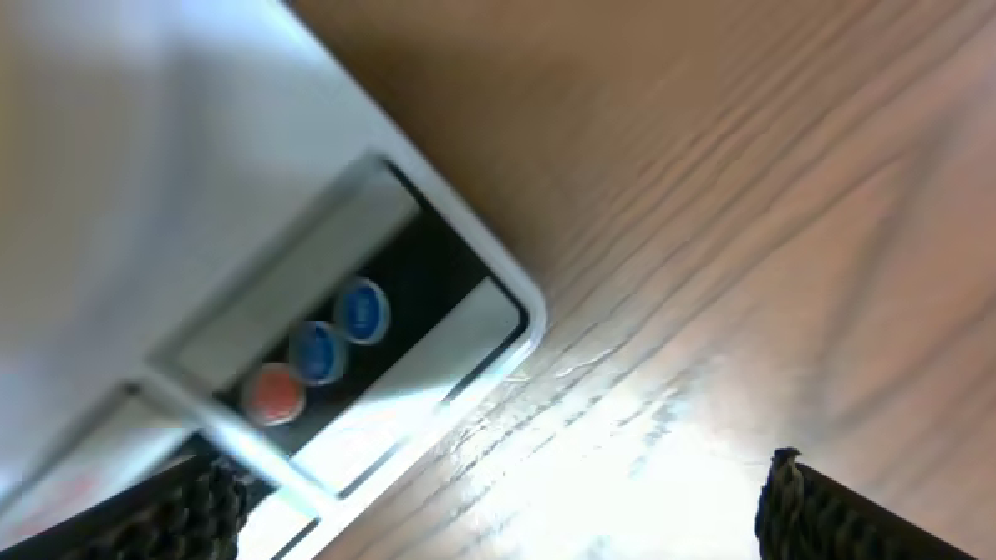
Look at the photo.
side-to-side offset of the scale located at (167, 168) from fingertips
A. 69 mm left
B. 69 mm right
A.
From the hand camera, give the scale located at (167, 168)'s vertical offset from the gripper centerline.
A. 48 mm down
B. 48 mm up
B.
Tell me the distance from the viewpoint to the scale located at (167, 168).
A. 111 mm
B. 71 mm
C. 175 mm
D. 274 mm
A.
